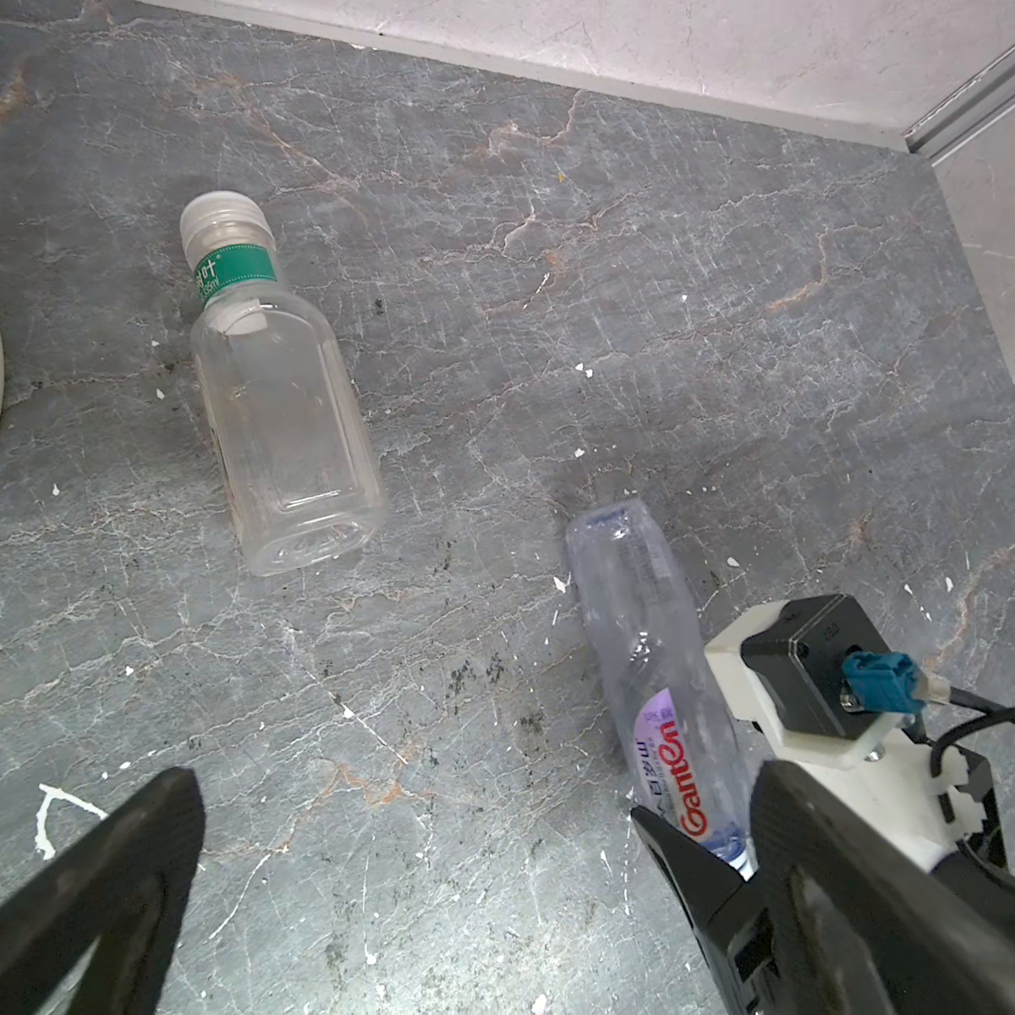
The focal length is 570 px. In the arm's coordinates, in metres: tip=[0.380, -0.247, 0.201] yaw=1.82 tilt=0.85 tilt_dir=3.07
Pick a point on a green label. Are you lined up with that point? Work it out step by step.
Green label: pixel (240, 262)
Spot straight below the gripper: (337, 733)
Error right in the image ≈ -0.063 m
Error up in the image ≈ 0.186 m
Image right, in the arm's axes = (cos(yaw), sin(yaw)) = (cos(1.82), sin(1.82)) = (-0.247, 0.969)
Image up, in the arm's axes = (-sin(yaw), cos(yaw)) = (-0.969, -0.247)
Move = error right * image right + error up * image up = -0.063 * (-0.247, 0.969) + 0.186 * (-0.969, -0.247) = (-0.165, -0.107) m
Goal = tip + move = (0.380, -0.247) + (-0.165, -0.107) = (0.215, -0.354) m
Distance to move = sqrt((-0.165)^2 + (-0.107)^2) = 0.197 m
Lined up (within 0.02 m)? 0.197 >= 0.02, so no
